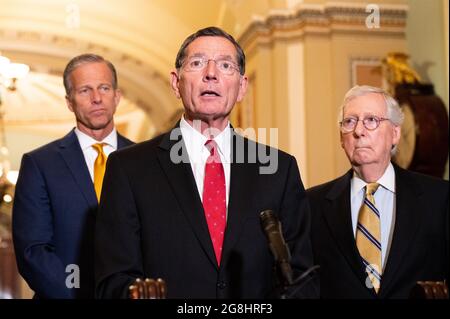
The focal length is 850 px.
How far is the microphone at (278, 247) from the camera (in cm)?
218.0
